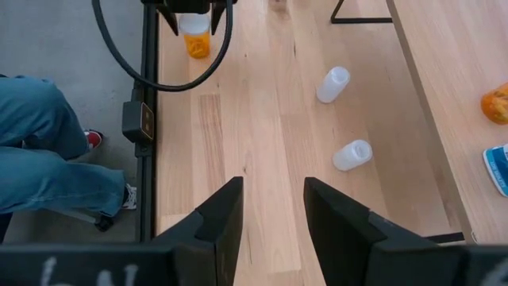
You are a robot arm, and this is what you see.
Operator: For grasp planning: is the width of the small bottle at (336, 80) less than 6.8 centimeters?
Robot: Yes
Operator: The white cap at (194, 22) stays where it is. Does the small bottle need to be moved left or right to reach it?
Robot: Left
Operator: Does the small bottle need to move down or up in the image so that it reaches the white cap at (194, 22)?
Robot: Up
